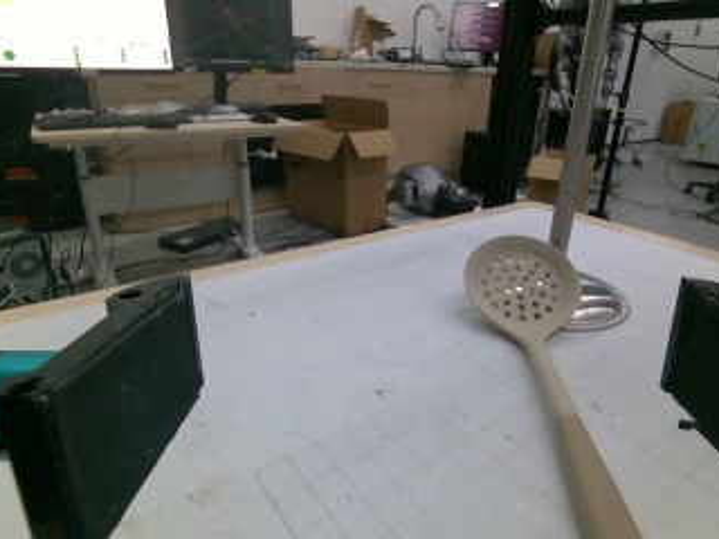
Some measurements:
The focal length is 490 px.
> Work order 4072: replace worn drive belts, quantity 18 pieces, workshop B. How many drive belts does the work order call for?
The work order calls for 18 drive belts.
> How far away from the viewer does the spot at (434, 99) sit? Roughly is fine.
approximately 3.1 m
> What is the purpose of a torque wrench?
A torque wrench is used to tighten a fastener to a specified torque.
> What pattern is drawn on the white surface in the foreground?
A faint grid of lines
> I'm trying to figure out how much farther back the spot at (547, 68) is than the spot at (120, 52). Any idea? Roughly is fine.
approximately 1.7 m
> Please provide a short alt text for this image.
A perforated kitchen utensil lies on a table in a cluttered laboratory.
> How far does the spoon at (533, 326) lie from the point of view of this shot? Roughly is fine.
approximately 0.4 m
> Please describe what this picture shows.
The picture shows a beige slotted utensil resting on a white work surface between two dark gripper fingers, with a desk, monitors and an open cardboard box in the room behind.
